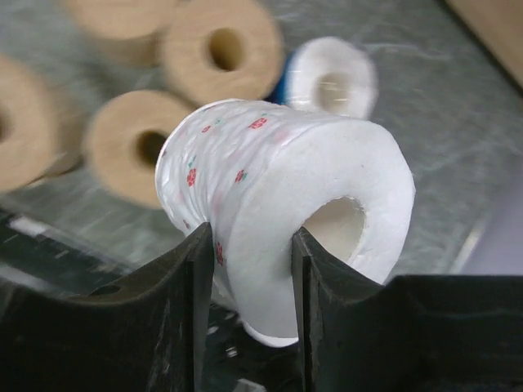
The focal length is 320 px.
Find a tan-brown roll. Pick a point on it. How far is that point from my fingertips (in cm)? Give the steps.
Where the fingertips would meet: at (261, 230), depth ≈ 14.9 cm
Tan-brown roll: at (222, 48), depth ≈ 32.5 cm
Forward = object depth − fingertip depth = 32.5 − 14.9 = 17.6 cm
Right of the fingertips ≈ -4.3 cm
Down from the fingertips ≈ -16.4 cm
Straight-line distance = √(forward² + right² + down²) = √(17.6² + (-4.3)² + (-16.4)²) = 24.4 cm
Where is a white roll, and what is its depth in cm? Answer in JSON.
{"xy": [262, 171], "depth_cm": 11.8}
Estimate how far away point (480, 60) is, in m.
0.53
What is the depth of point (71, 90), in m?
0.36
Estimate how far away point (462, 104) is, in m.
0.54
